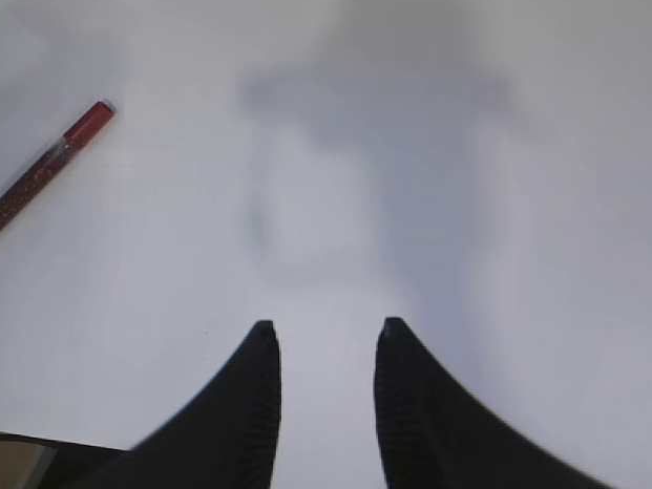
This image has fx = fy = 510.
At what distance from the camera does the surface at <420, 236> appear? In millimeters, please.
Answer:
About 339 mm from the camera.
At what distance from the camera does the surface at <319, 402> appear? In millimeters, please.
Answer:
About 354 mm from the camera.
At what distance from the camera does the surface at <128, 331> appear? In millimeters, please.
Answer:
About 359 mm from the camera.
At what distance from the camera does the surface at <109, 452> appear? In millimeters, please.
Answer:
About 370 mm from the camera.
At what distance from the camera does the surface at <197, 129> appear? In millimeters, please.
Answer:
About 344 mm from the camera.
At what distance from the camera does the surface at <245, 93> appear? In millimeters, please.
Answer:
About 340 mm from the camera.
